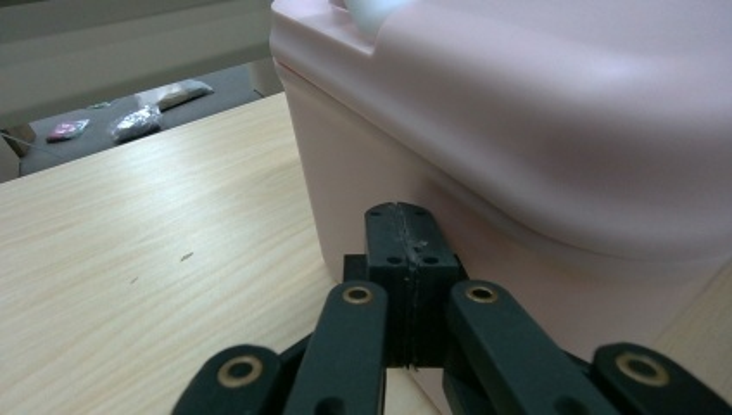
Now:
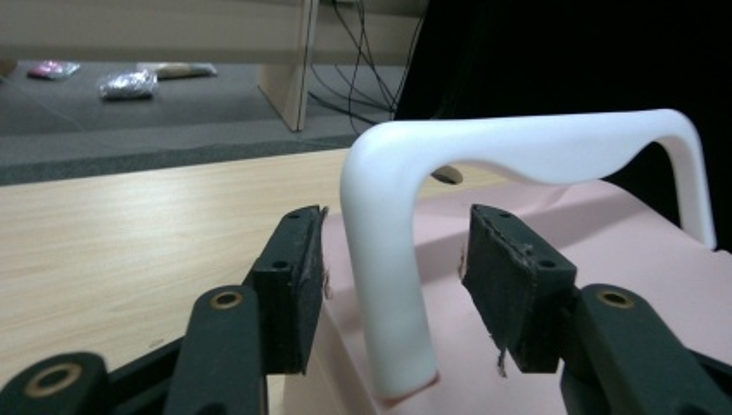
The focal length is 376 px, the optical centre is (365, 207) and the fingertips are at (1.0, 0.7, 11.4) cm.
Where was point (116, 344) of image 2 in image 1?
[147, 266]
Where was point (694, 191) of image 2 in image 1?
out of view
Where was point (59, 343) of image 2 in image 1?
[94, 275]
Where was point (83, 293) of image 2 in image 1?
[112, 234]
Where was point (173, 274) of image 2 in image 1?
[190, 203]
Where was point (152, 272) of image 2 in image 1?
[171, 205]
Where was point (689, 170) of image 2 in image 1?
out of view
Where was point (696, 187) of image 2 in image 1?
out of view
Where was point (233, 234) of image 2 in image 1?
[241, 161]
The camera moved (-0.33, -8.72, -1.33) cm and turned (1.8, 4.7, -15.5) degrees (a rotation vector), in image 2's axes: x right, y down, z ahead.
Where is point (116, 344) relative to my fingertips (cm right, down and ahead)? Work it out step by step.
Same point in image 1: (147, 266)
Lens distortion: small
Without the rotation = (147, 266) rotated by (-1.8, -4.7, 15.5) degrees = (93, 213)
Shift in y = 213 - 344 = -131 px
Pixels from centre = 213 - 207 = 6 px
Depth = (focal length · move down - pixels from centre · move ahead) / shift = (376 · (-8.72) - 6 · (-1.33)) / (-131) = (-3278.72 - (-7.98)) / (-131) = -3270.74 / (-131) = 25.0 cm
Right of the camera ≈ -16.8 cm
Down from the camera ≈ 9.2 cm
From the fingertips = (right, down, depth) - fingertips = (-16.8, 9.2, 25.0) - (1.0, 0.7, 11.4) = (-17.8, 8.5, 13.6) cm
Between the fingers? no
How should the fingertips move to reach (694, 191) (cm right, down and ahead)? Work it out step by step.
Same point in image 1: out of view, so can't triangulate
Depth by eye ≈ 19.5 cm
Right of the camera ≈ 17.3 cm
Down from the camera ≈ -0.9 cm
From the fingertips = (right, down, depth) - fingertips = (17.3, -0.9, 19.5) - (1.0, 0.7, 11.4) = (16.3, -1.6, 8.1) cm
Between the fingers? no
